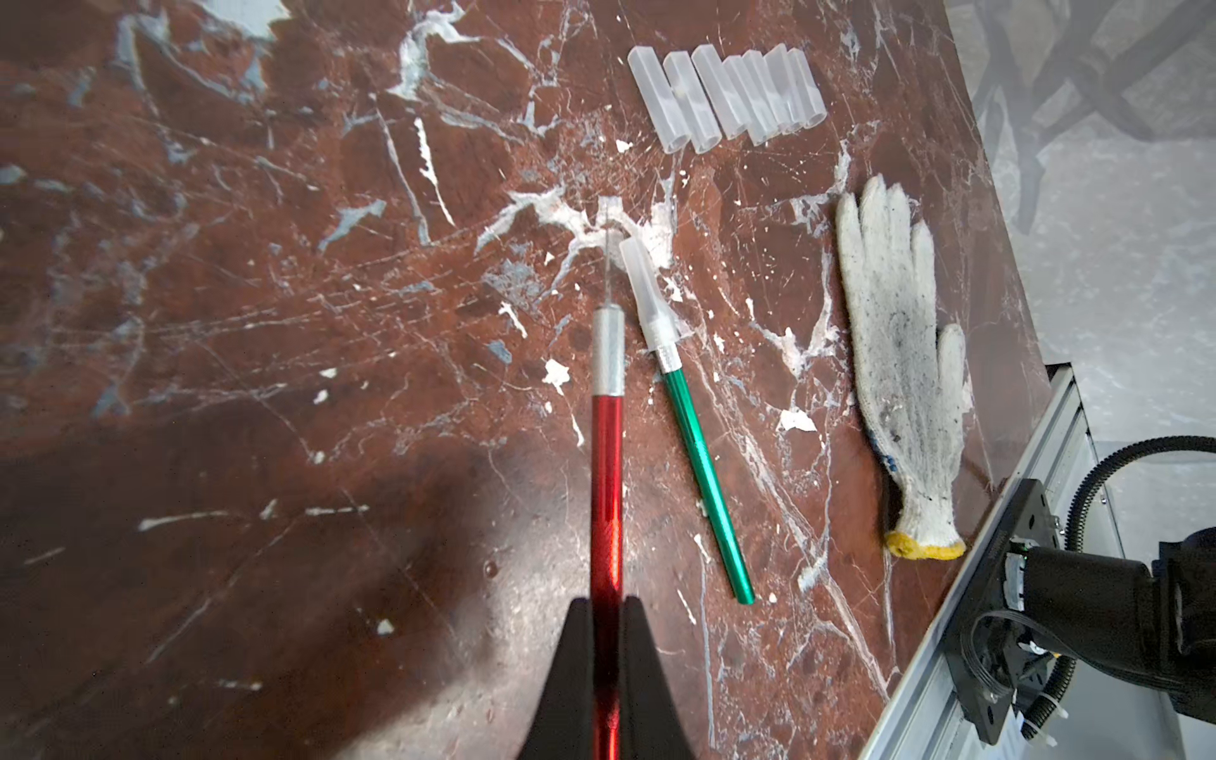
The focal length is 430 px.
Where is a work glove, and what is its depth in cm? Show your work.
Location: (905, 357)
Opposite edges: (888, 189), (933, 558)
Apparent size = √((933 - 888)² + (558 - 189)²) = 372 px
Real size ≈ 21.8 cm
Depth = focal length × real size / apparent size = 430 × 21.8 / 372 = 25.2 cm
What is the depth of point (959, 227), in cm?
35.9
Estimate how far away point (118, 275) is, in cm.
9.4
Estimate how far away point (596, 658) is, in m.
0.085
